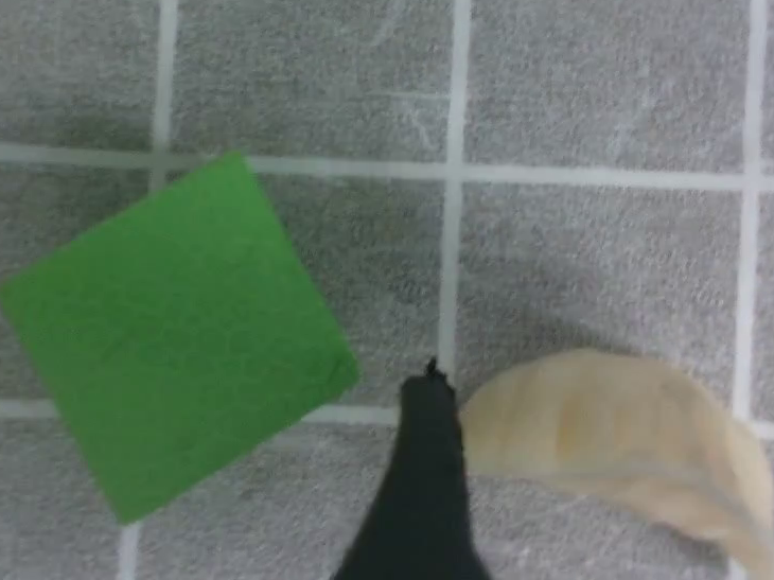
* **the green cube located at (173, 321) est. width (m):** 0.035
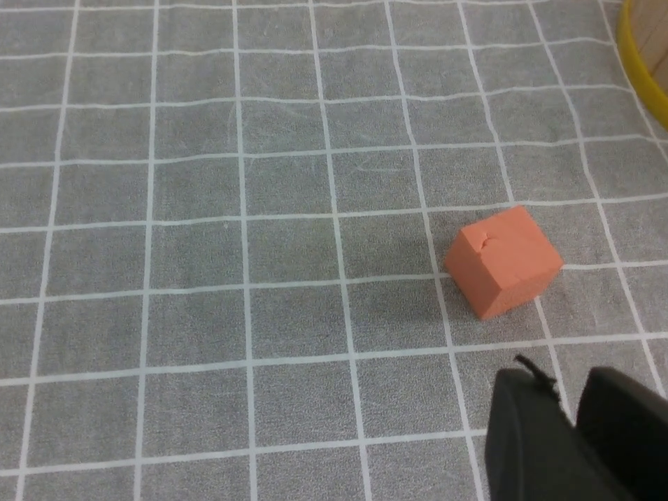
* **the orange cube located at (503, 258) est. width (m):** 0.047
